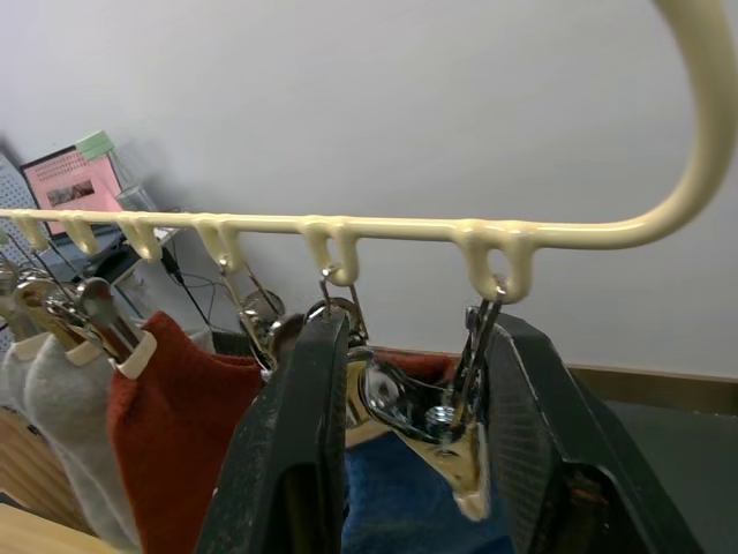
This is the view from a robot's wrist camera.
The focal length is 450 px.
camera range to the spot at pixel (102, 156)	102cm
est. distance the spot at pixel (477, 343) to the spot at pixel (235, 470)	5cm
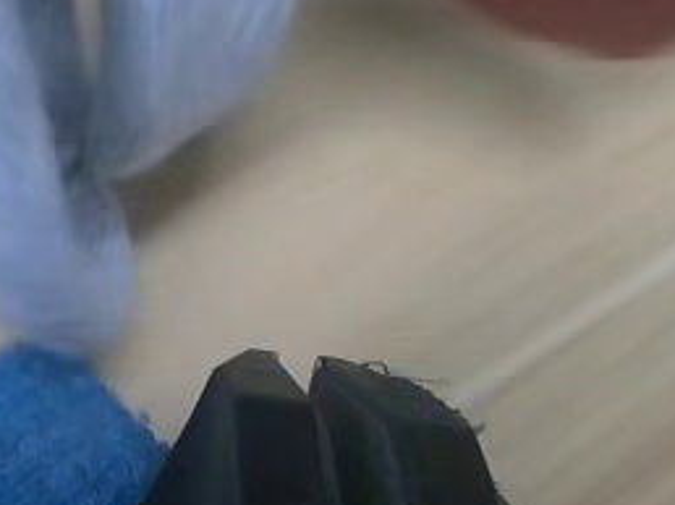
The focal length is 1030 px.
camera range to the spot at pixel (35, 456)	10cm
est. distance the spot at pixel (53, 487) to the spot at pixel (255, 430)	4cm
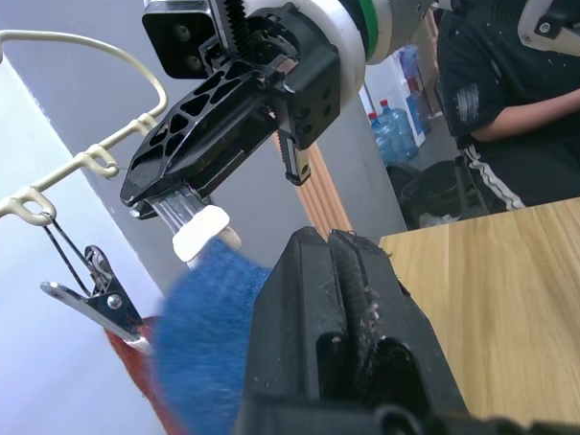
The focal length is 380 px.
camera range to the spot at pixel (183, 176)	14cm
est. distance the spot at pixel (541, 402) to the spot at pixel (201, 327)	31cm
